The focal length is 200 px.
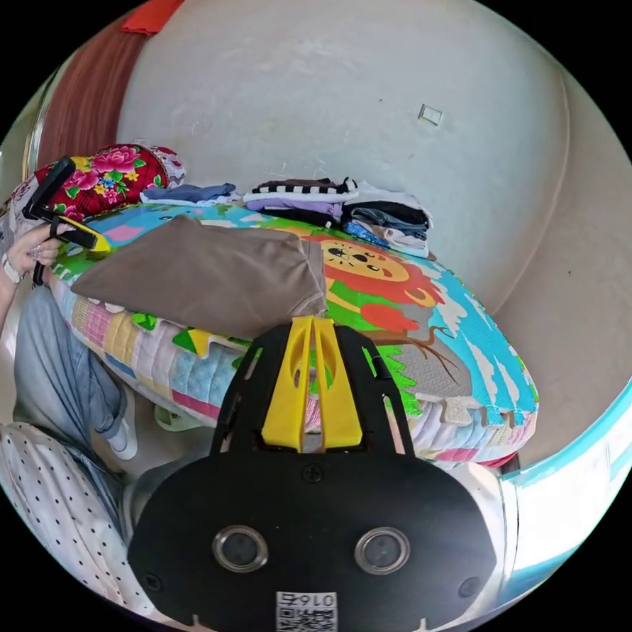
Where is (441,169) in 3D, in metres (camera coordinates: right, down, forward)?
(0.923, -1.065, 1.059)

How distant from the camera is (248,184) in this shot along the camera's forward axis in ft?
4.24

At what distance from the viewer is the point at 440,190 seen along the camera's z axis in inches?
45.50

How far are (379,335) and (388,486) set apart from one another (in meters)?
0.34

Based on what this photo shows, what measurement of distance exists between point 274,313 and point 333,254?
1.386ft

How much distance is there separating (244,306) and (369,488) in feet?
1.04

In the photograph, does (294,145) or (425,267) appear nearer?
(425,267)

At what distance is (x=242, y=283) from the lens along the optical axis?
0.37m

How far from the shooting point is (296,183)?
0.99 meters

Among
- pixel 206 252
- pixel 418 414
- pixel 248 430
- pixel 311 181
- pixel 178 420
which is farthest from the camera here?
pixel 311 181

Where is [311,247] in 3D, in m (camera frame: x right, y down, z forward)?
(-0.014, -0.207, 0.584)

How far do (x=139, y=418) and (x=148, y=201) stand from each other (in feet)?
4.17

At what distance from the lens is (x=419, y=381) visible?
302mm

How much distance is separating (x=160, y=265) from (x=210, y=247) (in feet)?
0.43

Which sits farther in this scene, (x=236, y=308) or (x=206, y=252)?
(x=206, y=252)

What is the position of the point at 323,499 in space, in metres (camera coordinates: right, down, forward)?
(0.002, 0.047, 0.038)

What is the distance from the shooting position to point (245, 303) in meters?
0.33

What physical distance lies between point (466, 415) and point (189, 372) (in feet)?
1.56

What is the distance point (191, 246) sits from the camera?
17.26 inches

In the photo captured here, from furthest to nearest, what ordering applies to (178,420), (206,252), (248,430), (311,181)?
(311,181) → (178,420) → (206,252) → (248,430)

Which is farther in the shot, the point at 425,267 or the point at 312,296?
the point at 425,267

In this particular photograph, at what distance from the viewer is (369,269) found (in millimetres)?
624

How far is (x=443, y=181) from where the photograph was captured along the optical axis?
3.655 feet
